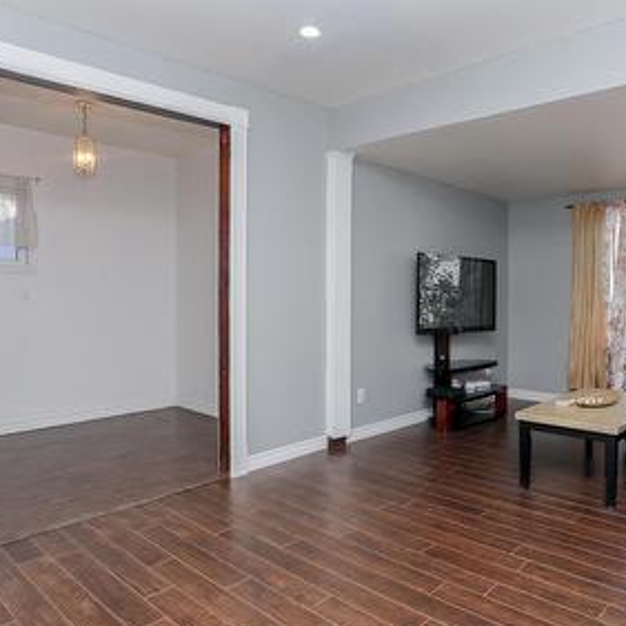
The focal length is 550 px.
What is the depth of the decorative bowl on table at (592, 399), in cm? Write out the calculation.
Endpoints: (569, 399), (620, 397)
Real span ≈ 35.8 cm
Span in the image = √((620 - 569)² + (399 - 397)²) = 51 px
Depth = focal length · real span / span in the image = 550 · 35.8 / 51 = 386.1 cm
